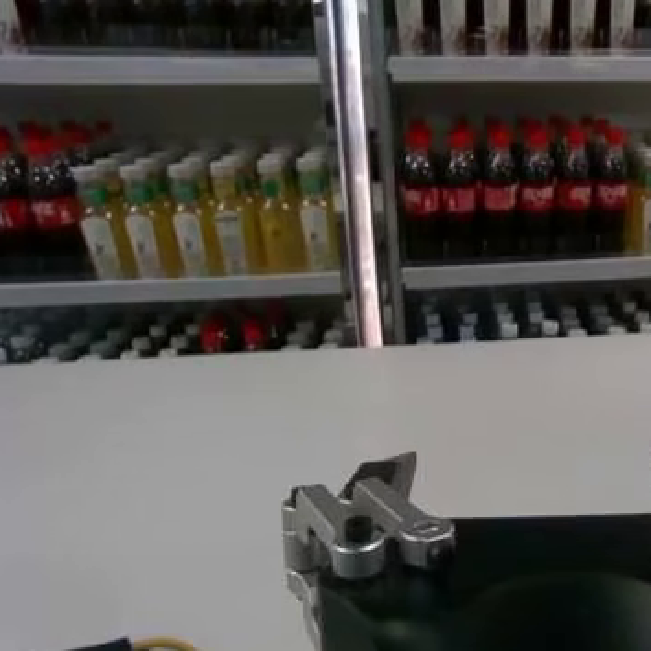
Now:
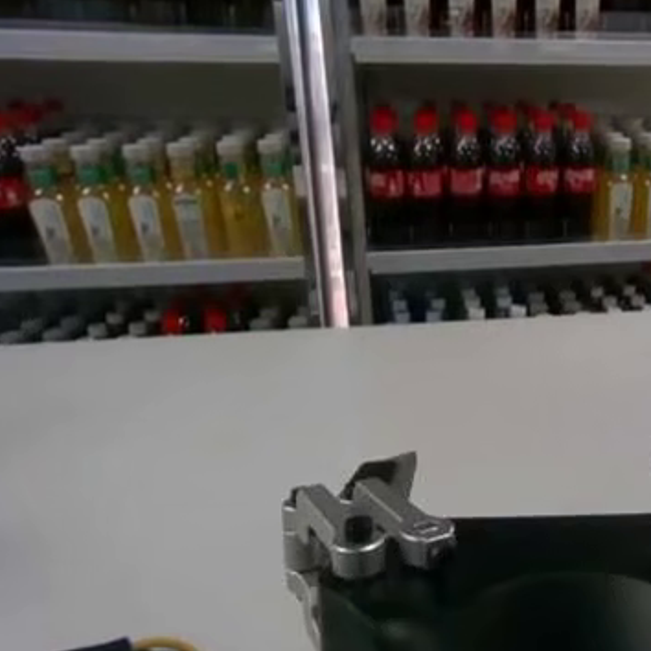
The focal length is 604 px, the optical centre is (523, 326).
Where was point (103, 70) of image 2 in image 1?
[150, 92]
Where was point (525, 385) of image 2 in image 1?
[566, 407]
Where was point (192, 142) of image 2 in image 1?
[234, 161]
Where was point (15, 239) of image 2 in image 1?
[66, 256]
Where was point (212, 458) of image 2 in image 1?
[261, 479]
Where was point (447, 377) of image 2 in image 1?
[488, 399]
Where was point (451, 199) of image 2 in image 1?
[485, 215]
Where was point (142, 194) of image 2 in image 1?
[186, 211]
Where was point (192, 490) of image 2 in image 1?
[243, 511]
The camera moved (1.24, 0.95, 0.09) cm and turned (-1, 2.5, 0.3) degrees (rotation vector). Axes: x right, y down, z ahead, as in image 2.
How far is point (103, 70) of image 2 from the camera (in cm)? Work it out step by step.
In image 1: (150, 92)
Lens distortion: small
Corrected for the turn = (150, 92) rotated by (1, -2.5, -0.3) degrees = (108, 75)
Parallax in x = 108 - 103 = 5 px, too small to triangulate
Depth ≈ 119.6 cm
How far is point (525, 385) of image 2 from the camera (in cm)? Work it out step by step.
In image 1: (566, 407)
Lens distortion: small
Corrected for the turn = (566, 407) rotated by (1, -2.5, -0.3) degrees = (540, 396)
Parallax in x = 540 - 525 = 15 px
Pixels from centre = 540 - 523 = 17 px
Depth = (focal length * move right - pixels from centre * move ahead) / parallax = (604 * 1.24 - 17 * 0.09) / 15 = (748.96 - 1.53) / 15 = 747.43 / 15 = 49.8 cm
